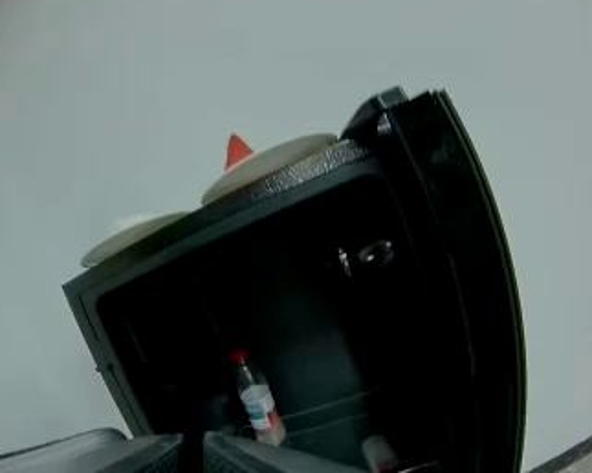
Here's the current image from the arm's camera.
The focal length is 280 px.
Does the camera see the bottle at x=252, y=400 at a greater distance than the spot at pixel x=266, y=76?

no

